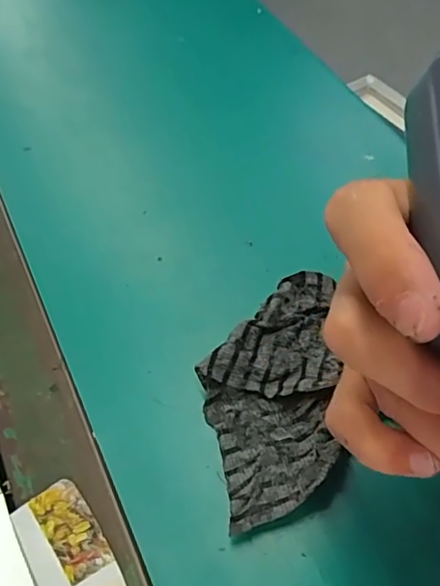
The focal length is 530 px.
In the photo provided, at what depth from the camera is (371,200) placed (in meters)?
0.136

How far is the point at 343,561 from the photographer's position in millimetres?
248

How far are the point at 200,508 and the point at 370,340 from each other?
181 mm

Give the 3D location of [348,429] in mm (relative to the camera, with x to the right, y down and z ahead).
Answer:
(41, 44, 161)

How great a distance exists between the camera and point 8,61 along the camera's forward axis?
1.842 feet

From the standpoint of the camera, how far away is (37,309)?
14.63 inches

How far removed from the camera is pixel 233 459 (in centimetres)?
28.2

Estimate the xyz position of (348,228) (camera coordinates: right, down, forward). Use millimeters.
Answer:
(34, -16, 135)

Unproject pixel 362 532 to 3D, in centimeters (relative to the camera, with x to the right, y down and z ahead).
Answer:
(7.3, 12.3, 25.2)

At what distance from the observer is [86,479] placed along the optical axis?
29.0cm

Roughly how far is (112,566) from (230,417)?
0.093m

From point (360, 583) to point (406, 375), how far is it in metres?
0.165

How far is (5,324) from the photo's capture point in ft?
1.193

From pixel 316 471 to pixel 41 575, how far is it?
143mm

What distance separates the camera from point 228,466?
0.923ft

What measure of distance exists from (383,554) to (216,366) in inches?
5.27

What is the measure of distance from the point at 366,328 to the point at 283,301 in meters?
0.192

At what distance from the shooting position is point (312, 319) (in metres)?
0.327
